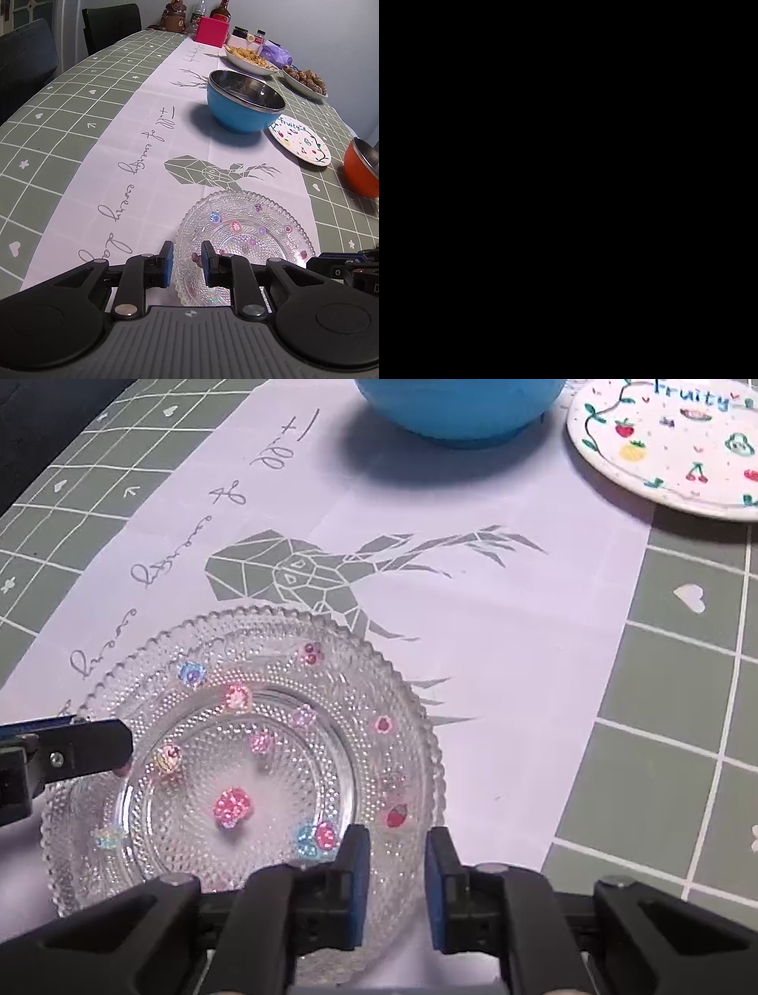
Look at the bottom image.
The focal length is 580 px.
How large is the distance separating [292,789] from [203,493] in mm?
236

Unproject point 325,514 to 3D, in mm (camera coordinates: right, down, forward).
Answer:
(-28, -88, 291)

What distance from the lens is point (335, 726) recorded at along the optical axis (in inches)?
6.92

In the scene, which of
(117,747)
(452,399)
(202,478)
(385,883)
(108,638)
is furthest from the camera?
(202,478)

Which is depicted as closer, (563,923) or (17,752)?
(563,923)

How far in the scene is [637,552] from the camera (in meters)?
0.23

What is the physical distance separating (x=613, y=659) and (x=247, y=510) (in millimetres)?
209

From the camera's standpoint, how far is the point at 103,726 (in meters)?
0.18

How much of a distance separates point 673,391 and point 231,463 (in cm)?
28.0

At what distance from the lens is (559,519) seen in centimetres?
25.5

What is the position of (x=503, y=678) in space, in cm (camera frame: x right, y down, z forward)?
(4.7, -0.3, 21.7)

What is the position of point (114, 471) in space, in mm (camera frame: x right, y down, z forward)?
(-197, -160, 381)

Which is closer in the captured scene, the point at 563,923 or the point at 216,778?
the point at 563,923

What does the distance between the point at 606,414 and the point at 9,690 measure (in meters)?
0.37

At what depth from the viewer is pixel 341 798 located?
0.17m

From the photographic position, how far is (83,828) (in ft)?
0.58

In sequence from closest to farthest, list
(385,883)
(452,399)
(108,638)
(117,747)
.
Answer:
(385,883)
(117,747)
(452,399)
(108,638)

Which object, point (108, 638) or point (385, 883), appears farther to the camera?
point (108, 638)

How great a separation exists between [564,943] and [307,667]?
5.34 inches

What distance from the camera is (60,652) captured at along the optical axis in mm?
287

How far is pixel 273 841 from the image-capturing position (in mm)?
165

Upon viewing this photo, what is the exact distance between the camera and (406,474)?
295mm

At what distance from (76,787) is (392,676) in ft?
0.39
